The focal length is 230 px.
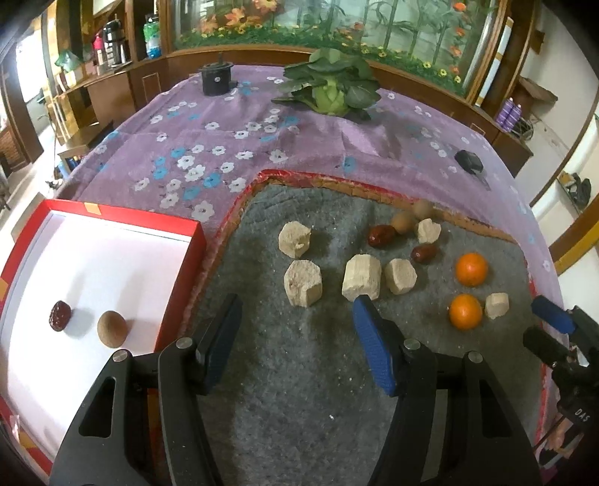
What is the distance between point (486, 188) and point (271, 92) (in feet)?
1.472

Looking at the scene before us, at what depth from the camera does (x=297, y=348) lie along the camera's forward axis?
0.142m

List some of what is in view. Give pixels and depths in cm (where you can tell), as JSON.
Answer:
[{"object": "grey mat", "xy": [300, 374], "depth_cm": 13.2}, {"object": "date", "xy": [60, 315]}, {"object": "brown round fruit", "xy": [111, 329], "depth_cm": 10.8}, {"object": "green cabbage", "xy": [330, 94], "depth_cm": 30.1}, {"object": "purple flowered cloth", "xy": [225, 150], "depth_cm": 25.9}, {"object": "red-rimmed white box", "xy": [180, 299], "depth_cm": 13.3}]

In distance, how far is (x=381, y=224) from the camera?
209 mm

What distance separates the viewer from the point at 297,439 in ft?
0.346

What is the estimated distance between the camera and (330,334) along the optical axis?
0.150 meters

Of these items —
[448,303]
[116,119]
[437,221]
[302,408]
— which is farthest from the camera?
[116,119]

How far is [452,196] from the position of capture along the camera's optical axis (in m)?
0.247

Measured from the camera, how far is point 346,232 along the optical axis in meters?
0.193

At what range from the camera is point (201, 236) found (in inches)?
6.37

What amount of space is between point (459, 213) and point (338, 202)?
6.50 inches

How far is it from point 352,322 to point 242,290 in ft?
0.273

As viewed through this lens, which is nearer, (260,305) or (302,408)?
(302,408)

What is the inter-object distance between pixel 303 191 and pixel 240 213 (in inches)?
2.46

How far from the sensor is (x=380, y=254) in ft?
0.632

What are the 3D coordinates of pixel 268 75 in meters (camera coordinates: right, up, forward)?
(-0.069, 0.412, 0.449)

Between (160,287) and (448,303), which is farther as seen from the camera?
(448,303)

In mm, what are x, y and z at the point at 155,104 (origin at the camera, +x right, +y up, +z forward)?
(-272, 270, 324)
